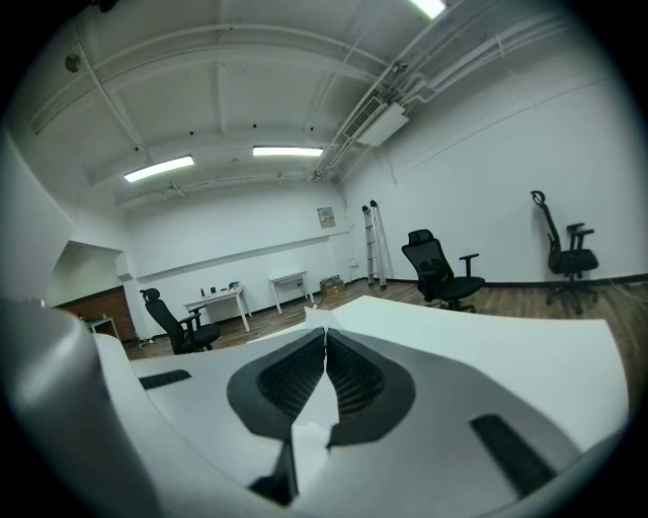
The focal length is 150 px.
Let me know the depth of point [209, 160]. Answer: 2.19 m.
How far does point [366, 118] lie from the point of view of this shot? Answer: 1.81 m.
What depth would a depth sensor at the camera report for point [219, 191]? Answer: 2.90 m.
In this picture, how far from the camera is point [249, 313]? Answer: 3.05 m.
So how far away from us is point [275, 151] in this picture? Answer: 2.06 m.
Tell me the distance between the camera and point [435, 192]. Answer: 2.01 m.
Please compute the straight-line distance between point [209, 160] and point [249, 313]. Answer: 3.24 m.
